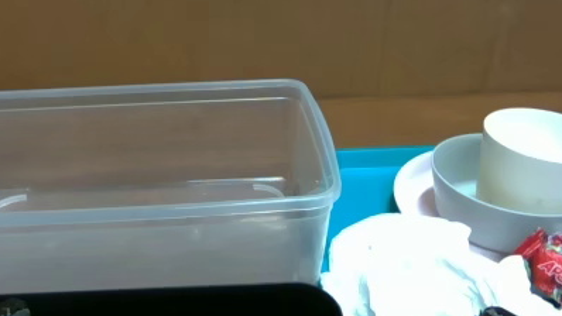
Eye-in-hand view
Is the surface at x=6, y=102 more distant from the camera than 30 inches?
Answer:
no
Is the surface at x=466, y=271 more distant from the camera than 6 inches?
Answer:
yes
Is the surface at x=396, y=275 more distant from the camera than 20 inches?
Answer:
no
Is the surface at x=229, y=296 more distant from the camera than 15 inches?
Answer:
no
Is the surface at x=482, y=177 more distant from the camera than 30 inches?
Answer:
no
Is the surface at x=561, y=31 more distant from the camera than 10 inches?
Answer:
yes
